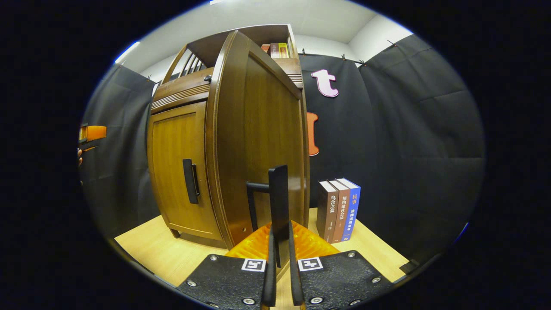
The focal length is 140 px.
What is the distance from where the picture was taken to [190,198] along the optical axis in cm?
34.8

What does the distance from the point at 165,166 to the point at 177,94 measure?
30.5cm

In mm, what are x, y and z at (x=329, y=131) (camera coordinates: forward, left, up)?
(920, -370, 216)

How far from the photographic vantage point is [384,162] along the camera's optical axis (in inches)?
31.50

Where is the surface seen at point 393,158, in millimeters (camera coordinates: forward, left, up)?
(713, -815, 0)

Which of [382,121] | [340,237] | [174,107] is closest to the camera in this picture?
[174,107]

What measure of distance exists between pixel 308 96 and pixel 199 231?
3.688 ft

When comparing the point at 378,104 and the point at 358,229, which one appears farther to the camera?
the point at 378,104

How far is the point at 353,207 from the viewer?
43.4 cm

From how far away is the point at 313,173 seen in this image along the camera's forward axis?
0.942 meters

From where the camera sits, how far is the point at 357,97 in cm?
89.1

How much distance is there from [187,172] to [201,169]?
0.044m

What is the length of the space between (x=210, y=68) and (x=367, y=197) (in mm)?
1323

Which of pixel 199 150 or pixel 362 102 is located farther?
pixel 362 102

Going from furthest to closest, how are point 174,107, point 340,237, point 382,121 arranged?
point 382,121 → point 340,237 → point 174,107

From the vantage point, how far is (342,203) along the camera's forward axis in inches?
17.25

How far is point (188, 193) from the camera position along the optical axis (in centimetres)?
34.8

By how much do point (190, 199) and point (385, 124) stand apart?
4.069 feet

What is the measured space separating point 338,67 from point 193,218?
5.046ft

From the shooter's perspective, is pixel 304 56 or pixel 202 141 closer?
pixel 202 141

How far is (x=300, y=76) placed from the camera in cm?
35.9

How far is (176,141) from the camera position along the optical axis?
14.49 inches

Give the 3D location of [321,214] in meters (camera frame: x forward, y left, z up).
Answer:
(0.528, -0.192, -0.272)
